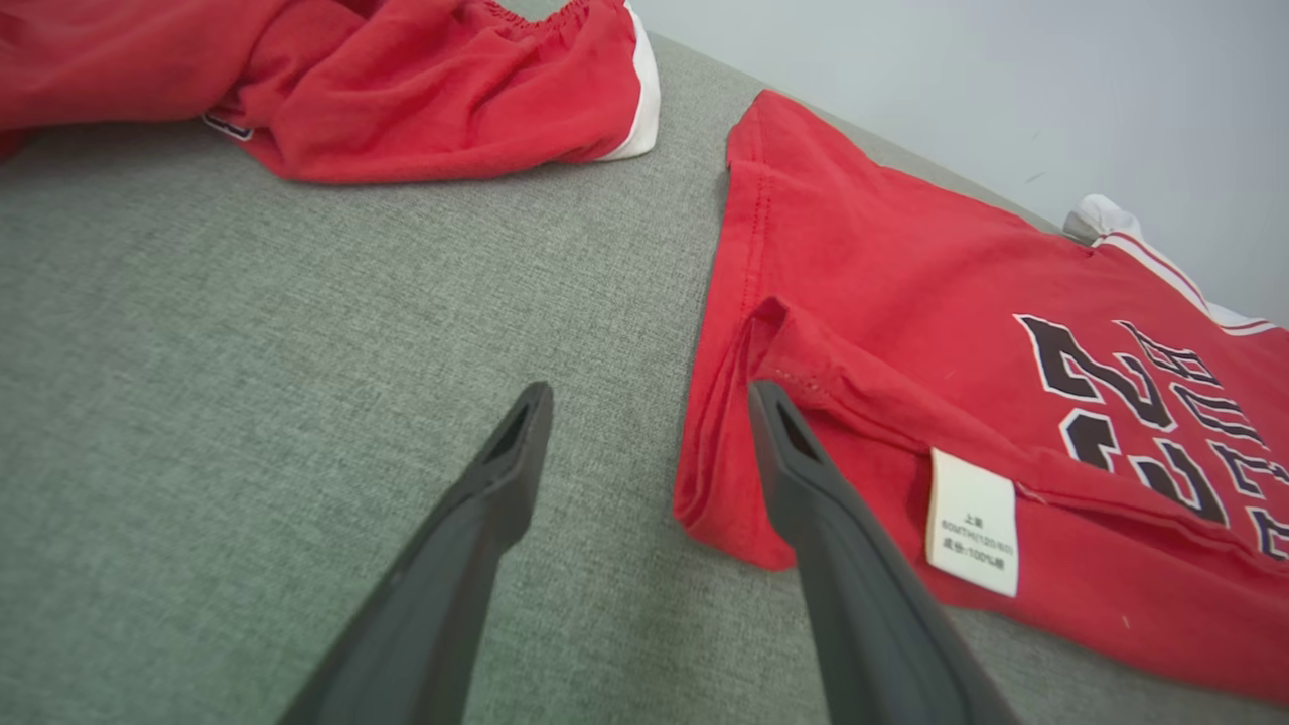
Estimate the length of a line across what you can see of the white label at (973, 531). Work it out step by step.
Actual size ≈ 2.9 cm
Edge pixels: (970, 582), (978, 467)
Apparent size = √((978 − 970)² + (582 − 467)²) = 115 px
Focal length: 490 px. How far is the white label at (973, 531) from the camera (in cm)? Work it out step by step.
Distance = focal length × actual size ÷ apparent size = 490 × 2.9 ÷ 115 = 12.4 cm
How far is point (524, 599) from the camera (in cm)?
10.2
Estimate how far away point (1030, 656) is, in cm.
11.8
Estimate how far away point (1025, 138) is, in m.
0.479
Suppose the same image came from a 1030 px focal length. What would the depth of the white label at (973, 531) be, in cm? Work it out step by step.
Distance = focal length × actual size ÷ apparent size = 1030 × 2.9 ÷ 115 = 26.0 cm
